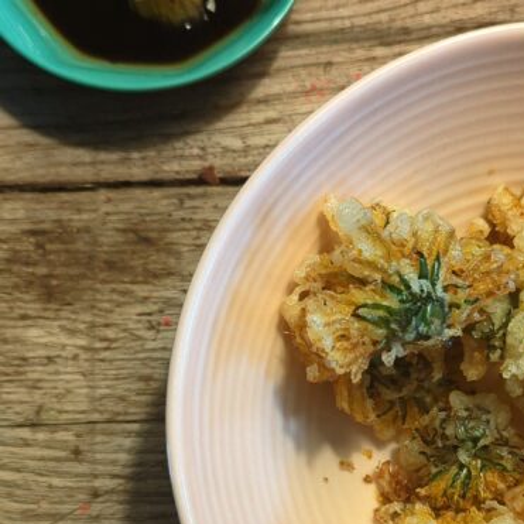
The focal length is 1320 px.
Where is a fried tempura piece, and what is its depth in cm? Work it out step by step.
Position in the image: (393, 288)
Edges: (286, 319), (520, 254)
Apparent span = sqrt((520 - 286)^2 + (319 - 254)^2) = 243 px
Real span: about 5.5 cm
Depth = focal length * real span / apparent span = 1320 * 5.5 / 243 = 29.9 cm
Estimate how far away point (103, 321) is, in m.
0.35
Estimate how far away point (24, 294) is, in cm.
35.3
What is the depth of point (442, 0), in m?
0.36
